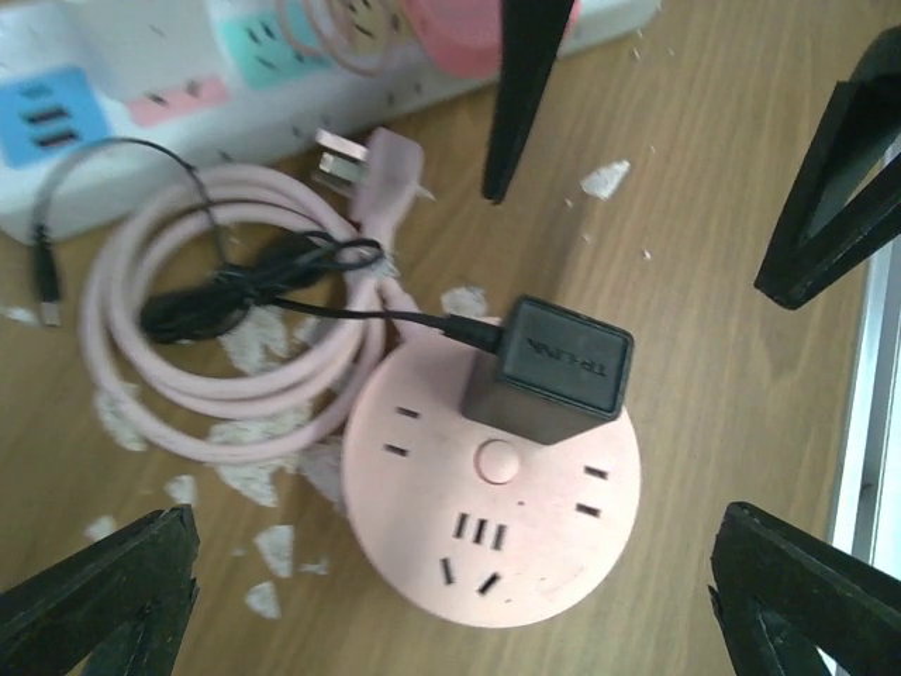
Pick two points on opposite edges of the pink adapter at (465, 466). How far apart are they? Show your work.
True size ≈ 10.0 cm
Edge pixels: (342, 476), (638, 453)
Size in pixels = √((638 − 342)² + (476 − 453)²) = 297 px
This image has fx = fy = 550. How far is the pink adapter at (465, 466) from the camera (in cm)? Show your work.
Distance = focal length × true size / size in pixels = 550 × 10.0 / 297 = 18.5 cm
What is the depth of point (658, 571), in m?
0.208
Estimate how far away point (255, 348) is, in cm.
20.7
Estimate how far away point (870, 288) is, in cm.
26.1
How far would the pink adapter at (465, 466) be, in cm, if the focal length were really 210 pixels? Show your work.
Distance = focal length × true size / size in pixels = 210 × 10.0 / 297 = 7.1 cm
